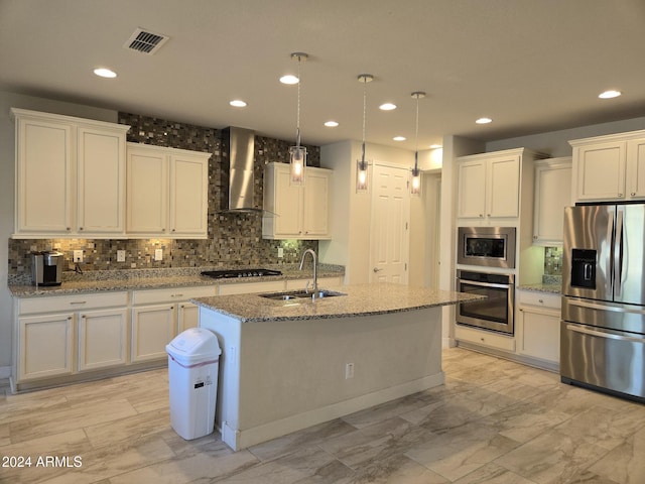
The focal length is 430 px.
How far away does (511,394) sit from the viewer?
397 centimetres

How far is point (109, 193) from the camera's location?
4.23 meters

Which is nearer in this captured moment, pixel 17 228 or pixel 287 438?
pixel 287 438

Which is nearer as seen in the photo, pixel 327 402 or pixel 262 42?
pixel 262 42

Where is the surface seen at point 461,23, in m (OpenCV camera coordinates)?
(0.81, -1.28, 2.54)

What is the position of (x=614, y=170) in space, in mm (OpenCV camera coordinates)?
(2781, -677, 4125)

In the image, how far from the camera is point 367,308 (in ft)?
9.97

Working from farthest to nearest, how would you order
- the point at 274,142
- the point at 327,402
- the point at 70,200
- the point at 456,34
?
the point at 274,142 > the point at 70,200 > the point at 327,402 > the point at 456,34

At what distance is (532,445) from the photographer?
9.84ft

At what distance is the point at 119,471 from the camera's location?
2555 millimetres

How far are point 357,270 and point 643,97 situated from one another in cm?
359

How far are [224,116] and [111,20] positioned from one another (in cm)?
214

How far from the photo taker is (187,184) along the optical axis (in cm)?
485

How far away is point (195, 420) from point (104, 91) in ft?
9.70

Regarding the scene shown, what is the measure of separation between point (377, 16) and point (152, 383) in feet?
11.8

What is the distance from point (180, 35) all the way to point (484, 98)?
104 inches

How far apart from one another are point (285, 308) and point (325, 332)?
0.50 metres

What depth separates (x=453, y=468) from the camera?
2.68 m

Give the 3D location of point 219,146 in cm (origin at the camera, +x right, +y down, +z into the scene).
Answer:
(-128, -118, 536)

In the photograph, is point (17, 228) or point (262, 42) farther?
point (17, 228)

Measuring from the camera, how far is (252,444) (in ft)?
9.54

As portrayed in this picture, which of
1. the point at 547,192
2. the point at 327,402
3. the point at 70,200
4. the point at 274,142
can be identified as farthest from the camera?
the point at 274,142

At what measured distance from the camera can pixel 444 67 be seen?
10.5 ft
